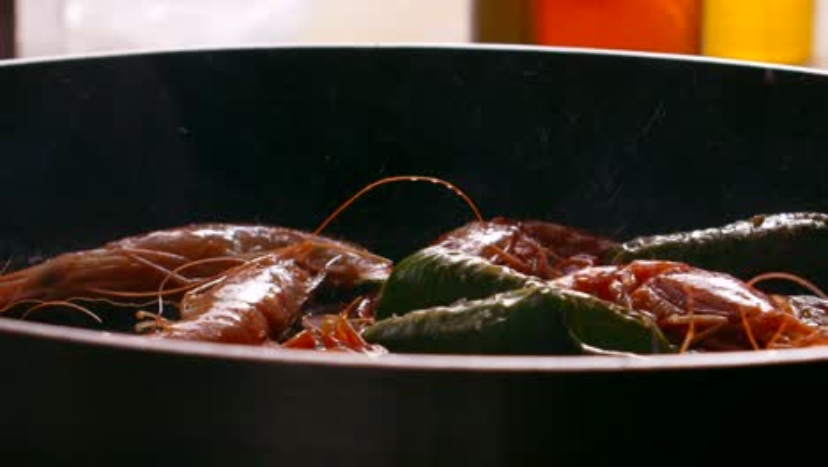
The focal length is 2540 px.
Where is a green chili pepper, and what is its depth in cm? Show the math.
Location: (521, 326)
Endpoints: (365, 333), (655, 326)
Apparent size = sqrt((655 - 365)**2 + (333 - 326)**2) = 290 px
Real size ~ 6.8 cm
Distance = focal length * real size / apparent size = 2540 * 6.8 / 290 = 59.6 cm
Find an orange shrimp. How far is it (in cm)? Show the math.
Location: (271, 292)
Endpoints: (154, 335), (384, 259)
Apparent size = sqrt((384 - 154)**2 + (335 - 259)**2) = 242 px
Real size ~ 6.8 cm
Distance = focal length * real size / apparent size = 2540 * 6.8 / 242 = 71.4 cm
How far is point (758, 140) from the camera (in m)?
0.75
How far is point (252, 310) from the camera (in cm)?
69.3
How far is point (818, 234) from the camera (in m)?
0.71
